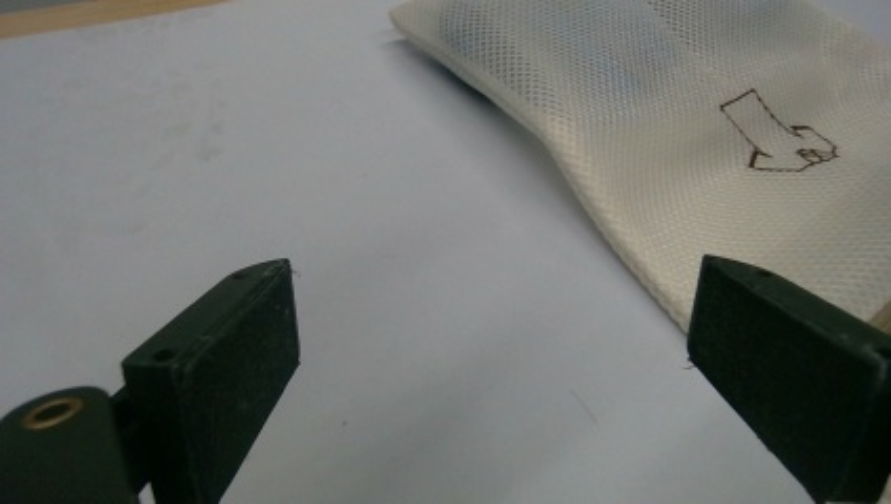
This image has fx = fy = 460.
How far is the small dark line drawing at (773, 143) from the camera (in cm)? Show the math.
Actual size ≈ 5.3 cm
Endpoints: (722, 108), (809, 167)
Size in the image = sqrt((809 - 722)^2 + (167 - 108)^2) = 105 px
Distance = focal length * actual size / size in the image = 460 * 5.3 / 105 = 23.2 cm
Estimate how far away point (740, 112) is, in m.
0.255
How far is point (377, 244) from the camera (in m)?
0.200
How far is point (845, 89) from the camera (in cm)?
28.0
